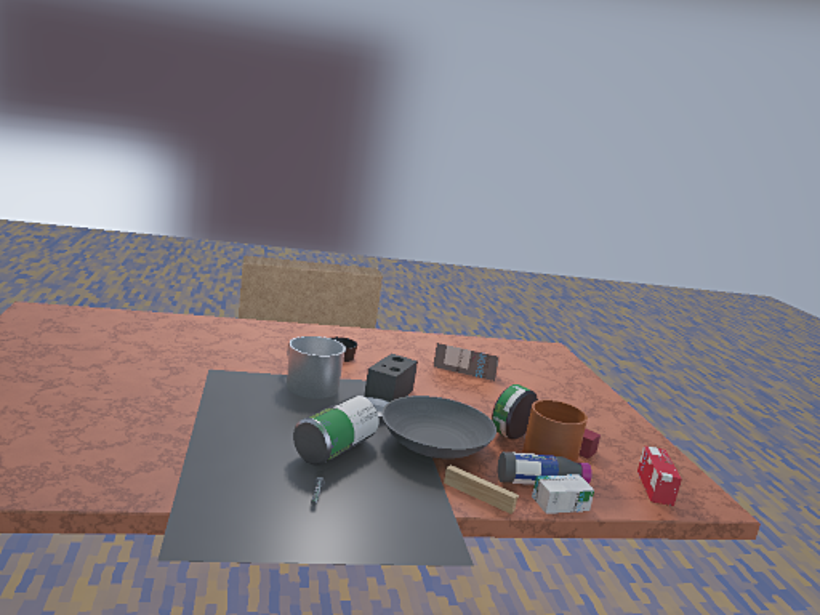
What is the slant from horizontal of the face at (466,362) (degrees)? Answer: 90
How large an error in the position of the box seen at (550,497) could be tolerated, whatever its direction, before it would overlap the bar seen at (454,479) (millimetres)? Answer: 40
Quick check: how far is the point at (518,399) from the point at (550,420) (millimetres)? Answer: 84
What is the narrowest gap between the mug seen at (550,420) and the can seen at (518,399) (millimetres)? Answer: 17
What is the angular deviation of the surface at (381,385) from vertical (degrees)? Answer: 0
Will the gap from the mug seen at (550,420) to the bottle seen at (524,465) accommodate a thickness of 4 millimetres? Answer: yes
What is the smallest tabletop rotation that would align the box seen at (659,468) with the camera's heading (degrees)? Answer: 3
